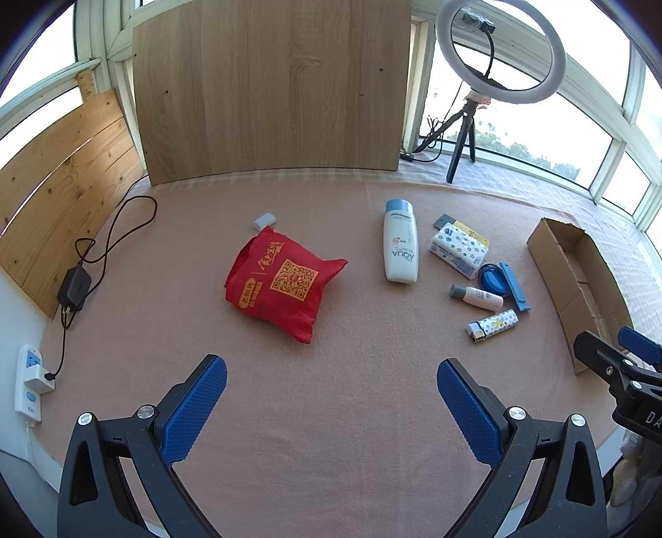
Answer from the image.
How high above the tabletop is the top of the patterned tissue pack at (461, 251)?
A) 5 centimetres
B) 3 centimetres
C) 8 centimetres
B
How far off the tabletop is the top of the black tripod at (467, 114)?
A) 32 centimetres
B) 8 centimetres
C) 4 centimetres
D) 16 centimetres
D
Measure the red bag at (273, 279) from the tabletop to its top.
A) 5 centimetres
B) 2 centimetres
A
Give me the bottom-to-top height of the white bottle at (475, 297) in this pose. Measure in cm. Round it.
2 centimetres
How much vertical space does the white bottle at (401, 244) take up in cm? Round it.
3 centimetres
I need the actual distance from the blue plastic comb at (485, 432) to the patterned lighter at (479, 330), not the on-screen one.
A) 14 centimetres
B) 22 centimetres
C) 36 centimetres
B
